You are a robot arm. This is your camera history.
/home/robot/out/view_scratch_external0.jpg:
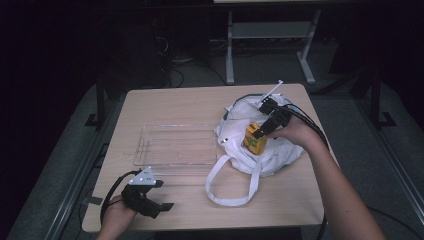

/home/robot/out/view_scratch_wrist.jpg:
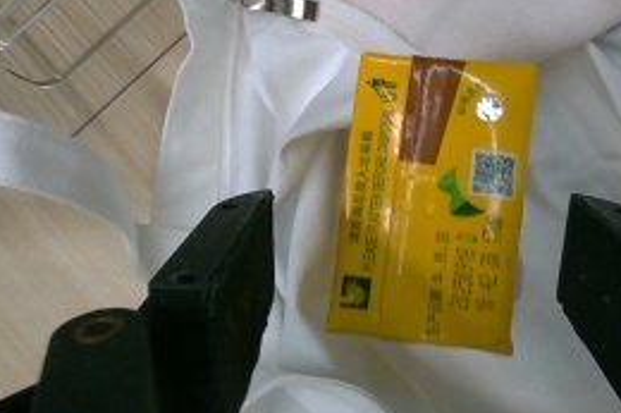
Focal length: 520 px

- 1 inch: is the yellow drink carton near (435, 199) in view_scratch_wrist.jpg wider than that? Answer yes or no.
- Yes
